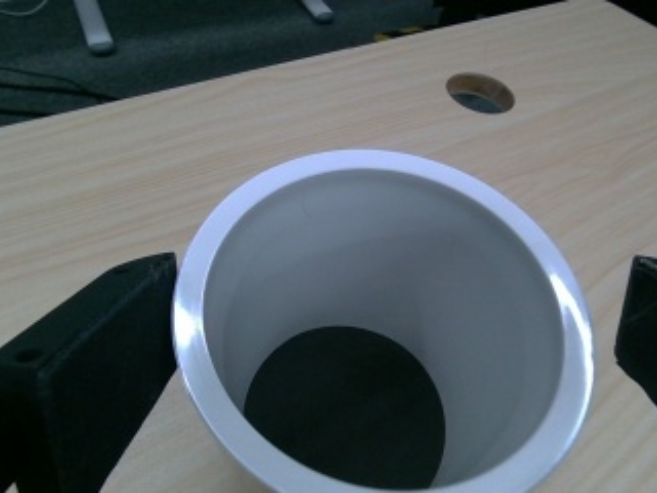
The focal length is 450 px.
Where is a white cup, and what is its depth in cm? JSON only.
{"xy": [364, 239], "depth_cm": 11.7}
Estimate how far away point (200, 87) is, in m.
0.284
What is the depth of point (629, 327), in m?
0.083
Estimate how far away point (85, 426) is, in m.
0.062
